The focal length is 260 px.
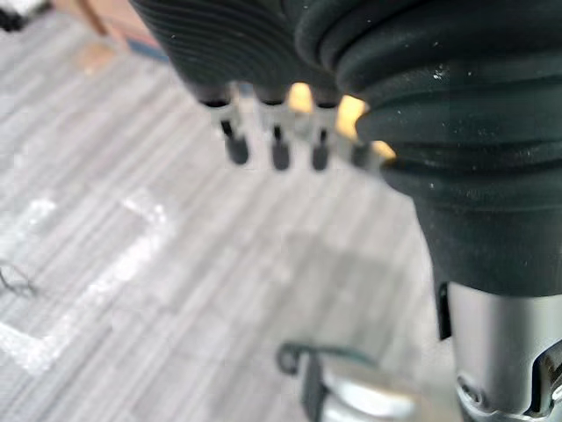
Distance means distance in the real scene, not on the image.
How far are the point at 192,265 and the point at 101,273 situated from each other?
0.203 meters

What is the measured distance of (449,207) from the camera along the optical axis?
71 mm

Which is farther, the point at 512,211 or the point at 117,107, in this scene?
the point at 117,107

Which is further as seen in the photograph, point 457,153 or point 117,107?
point 117,107

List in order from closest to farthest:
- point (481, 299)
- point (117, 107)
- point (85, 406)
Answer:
point (481, 299) → point (85, 406) → point (117, 107)

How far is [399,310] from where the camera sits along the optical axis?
550 mm

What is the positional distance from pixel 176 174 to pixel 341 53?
0.687 meters

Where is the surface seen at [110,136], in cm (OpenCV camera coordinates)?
(-49.7, -22.8, 74.3)

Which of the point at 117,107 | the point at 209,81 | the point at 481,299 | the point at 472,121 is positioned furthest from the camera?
the point at 117,107

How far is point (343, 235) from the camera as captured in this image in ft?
1.987

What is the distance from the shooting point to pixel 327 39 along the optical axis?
67 mm

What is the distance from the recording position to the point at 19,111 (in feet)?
2.607

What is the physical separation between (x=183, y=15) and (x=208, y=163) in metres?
0.640

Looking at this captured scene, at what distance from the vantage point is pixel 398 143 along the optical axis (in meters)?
0.074

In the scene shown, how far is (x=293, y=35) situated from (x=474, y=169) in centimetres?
6.1

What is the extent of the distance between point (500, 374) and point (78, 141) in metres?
0.962

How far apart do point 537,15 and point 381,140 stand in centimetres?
3.8

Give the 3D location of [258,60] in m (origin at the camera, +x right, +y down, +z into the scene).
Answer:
(-0.010, -0.055, 0.092)

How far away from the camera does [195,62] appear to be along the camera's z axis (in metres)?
0.094

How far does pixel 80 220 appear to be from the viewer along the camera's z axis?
641 millimetres

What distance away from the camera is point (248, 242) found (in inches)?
23.78

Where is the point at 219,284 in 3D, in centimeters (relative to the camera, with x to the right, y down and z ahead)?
(-14.7, 14.2, 57.3)
